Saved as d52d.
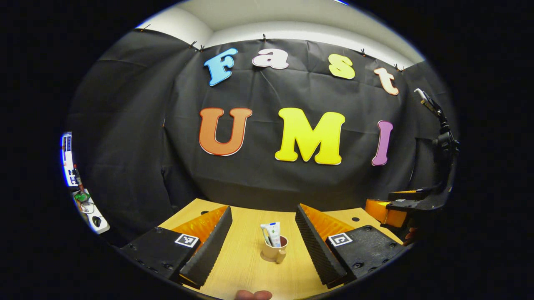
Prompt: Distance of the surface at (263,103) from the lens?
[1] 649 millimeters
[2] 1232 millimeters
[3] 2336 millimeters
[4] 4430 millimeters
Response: 1

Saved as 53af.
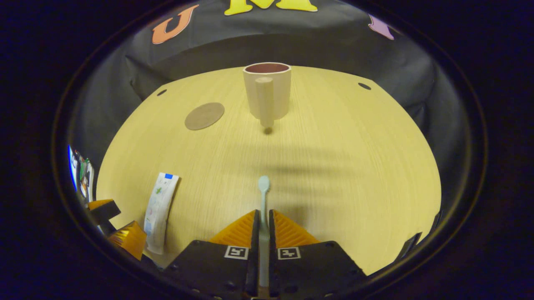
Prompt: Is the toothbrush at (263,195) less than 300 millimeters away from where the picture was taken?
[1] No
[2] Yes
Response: 2

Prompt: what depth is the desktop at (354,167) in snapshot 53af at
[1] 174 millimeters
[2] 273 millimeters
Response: 1

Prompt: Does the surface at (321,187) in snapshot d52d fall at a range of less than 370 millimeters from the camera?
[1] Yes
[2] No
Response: 2

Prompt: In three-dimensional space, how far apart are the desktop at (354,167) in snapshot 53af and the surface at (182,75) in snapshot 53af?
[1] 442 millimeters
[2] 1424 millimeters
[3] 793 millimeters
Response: 3

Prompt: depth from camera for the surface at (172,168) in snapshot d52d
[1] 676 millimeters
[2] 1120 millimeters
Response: 1

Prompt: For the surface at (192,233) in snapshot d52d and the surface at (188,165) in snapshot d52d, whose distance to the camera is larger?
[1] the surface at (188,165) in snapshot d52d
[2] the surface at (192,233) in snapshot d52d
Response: 1

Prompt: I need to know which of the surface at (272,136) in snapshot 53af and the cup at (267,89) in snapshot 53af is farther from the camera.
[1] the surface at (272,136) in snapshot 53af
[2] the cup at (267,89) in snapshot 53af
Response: 1

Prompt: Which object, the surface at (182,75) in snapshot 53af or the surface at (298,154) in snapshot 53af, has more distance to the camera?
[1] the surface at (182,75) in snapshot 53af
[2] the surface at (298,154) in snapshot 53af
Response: 1

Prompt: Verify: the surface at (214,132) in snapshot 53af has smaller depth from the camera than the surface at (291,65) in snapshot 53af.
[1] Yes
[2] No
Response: 1

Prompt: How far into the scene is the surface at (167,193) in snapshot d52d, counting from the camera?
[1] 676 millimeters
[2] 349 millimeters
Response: 1

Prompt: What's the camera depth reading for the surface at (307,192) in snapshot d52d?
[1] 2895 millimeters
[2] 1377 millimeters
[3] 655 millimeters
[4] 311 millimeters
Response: 3

